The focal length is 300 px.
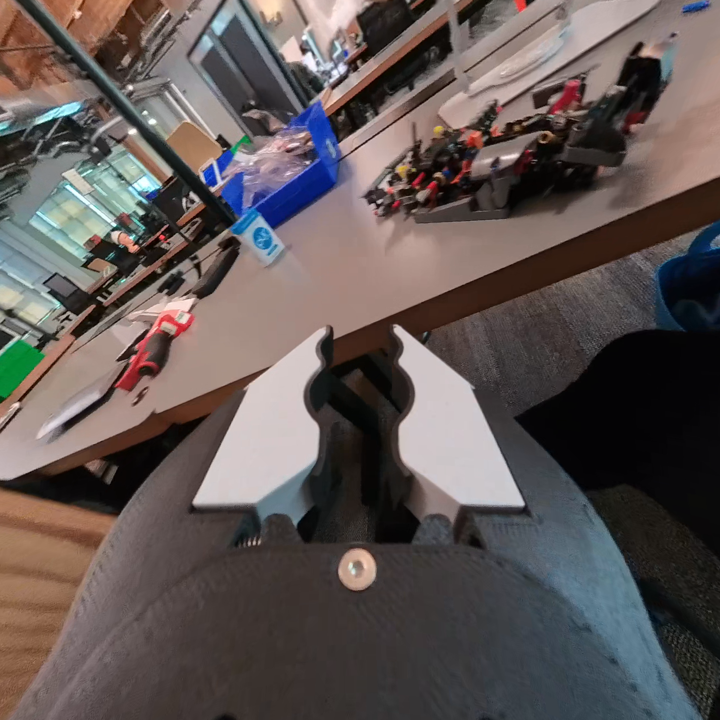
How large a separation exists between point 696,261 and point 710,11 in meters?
0.607

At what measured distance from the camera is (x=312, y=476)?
7.0 cm

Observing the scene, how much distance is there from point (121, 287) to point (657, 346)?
3327 mm

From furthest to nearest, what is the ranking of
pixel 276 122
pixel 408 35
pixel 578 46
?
pixel 408 35
pixel 276 122
pixel 578 46

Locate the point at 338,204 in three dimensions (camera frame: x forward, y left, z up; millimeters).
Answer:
(496, 35, 256)

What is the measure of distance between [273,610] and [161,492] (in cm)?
3.7

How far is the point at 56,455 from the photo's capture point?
51.3 centimetres

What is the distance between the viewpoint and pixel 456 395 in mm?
91

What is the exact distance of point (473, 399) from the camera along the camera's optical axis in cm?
9.0

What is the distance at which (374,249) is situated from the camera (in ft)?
1.097

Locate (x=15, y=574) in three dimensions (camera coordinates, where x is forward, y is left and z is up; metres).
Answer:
(0.197, 0.224, -0.140)

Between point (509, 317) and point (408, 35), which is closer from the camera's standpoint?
point (509, 317)

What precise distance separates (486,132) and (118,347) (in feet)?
2.982

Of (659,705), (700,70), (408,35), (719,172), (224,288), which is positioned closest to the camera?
(659,705)

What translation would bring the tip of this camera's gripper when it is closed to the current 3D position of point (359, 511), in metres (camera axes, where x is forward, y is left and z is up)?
(0.837, 0.001, -0.511)

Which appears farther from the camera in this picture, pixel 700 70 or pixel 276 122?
pixel 276 122

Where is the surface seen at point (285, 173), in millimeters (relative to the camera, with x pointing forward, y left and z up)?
(591, 146, 365)

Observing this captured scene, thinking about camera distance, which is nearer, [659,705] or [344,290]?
[659,705]

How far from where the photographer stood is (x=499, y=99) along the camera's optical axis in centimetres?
39.0

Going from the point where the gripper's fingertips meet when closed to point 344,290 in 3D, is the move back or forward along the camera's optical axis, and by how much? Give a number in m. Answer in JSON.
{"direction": "forward", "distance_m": 0.163}

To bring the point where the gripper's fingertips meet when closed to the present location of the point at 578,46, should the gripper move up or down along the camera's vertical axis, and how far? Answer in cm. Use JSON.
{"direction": "up", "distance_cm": 35.6}

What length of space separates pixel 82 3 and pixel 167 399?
7890 mm

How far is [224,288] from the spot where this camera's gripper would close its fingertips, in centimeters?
49.8

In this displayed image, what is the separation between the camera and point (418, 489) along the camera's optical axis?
0.222ft

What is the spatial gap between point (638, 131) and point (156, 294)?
1093 millimetres

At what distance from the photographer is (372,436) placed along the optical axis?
1105mm

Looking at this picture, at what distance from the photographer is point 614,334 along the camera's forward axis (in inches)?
35.13
